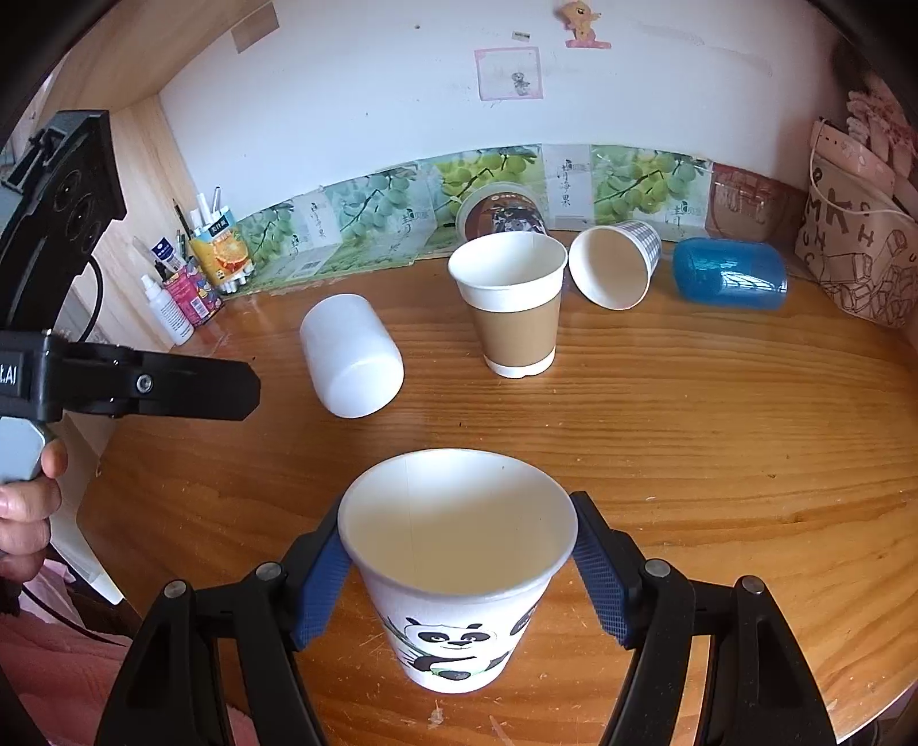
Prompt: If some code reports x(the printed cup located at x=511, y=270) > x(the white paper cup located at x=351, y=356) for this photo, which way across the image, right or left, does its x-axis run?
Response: right

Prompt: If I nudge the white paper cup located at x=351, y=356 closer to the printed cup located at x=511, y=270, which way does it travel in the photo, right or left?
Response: right

